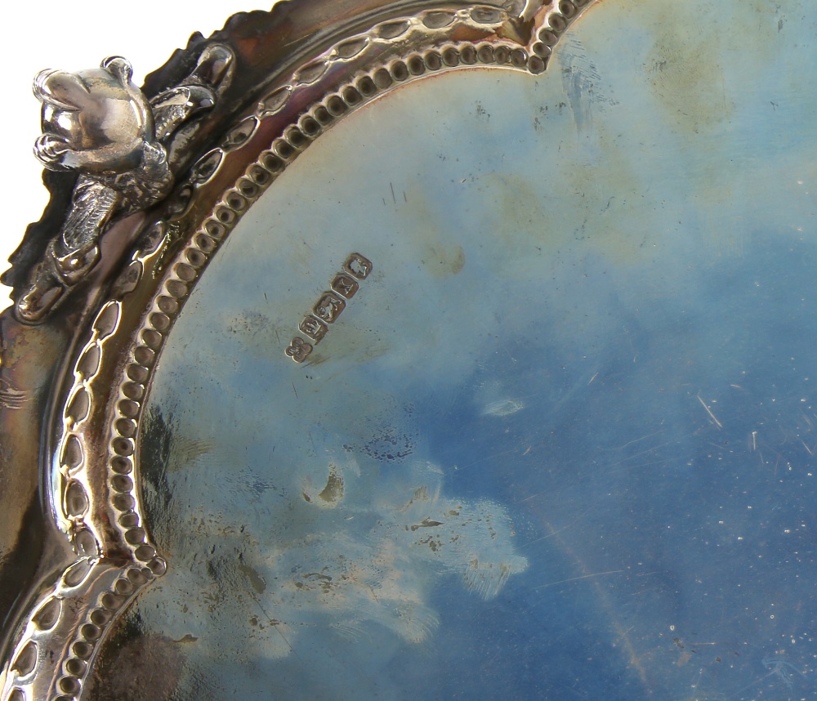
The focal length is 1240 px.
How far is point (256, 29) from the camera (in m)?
0.224
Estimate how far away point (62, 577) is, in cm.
21.5
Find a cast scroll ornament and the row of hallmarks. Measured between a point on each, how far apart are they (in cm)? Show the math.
Cast scroll ornament: at (107, 157), depth ~ 21.0 cm
Row of hallmarks: at (329, 306), depth ~ 21.8 cm
Difference across the image ~ 4.5 cm
Depth difference = 21.8 - 21.0 = 0.8 cm
Distance = sqrt(difference across the image**2 + depth difference**2) = sqrt(4.5**2 + 0.8**2) = 4.6 cm
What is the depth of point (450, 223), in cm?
21.8
